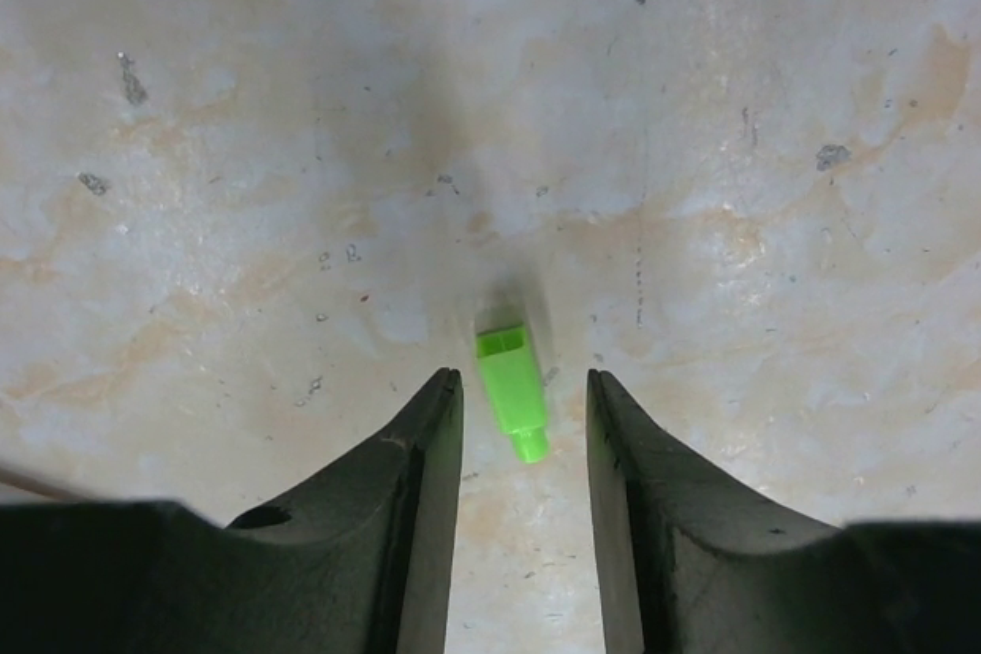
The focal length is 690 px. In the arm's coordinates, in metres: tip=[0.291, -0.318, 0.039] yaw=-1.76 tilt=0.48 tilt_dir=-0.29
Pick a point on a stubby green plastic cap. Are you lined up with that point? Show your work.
Stubby green plastic cap: pixel (505, 358)
Spot straight below the gripper: (520, 357)
Offset right in the image ~ -0.004 m
Offset up in the image ~ 0.000 m
Image right, in the arm's axes = (cos(yaw), sin(yaw)) = (cos(-1.76), sin(-1.76)) = (-0.188, -0.982)
Image up, in the arm's axes = (-sin(yaw), cos(yaw)) = (0.982, -0.188)
Move = offset right * image right + offset up * image up = -0.004 * (-0.188, -0.982) + 0.000 * (0.982, -0.188) = (0.001, 0.004) m
Goal = tip + move = (0.291, -0.318) + (0.001, 0.004) = (0.292, -0.314) m
Distance to move = sqrt(0.001**2 + 0.004**2) = 0.004 m
Lined up (within 0.02 m)? 0.004 < 0.02, so yes
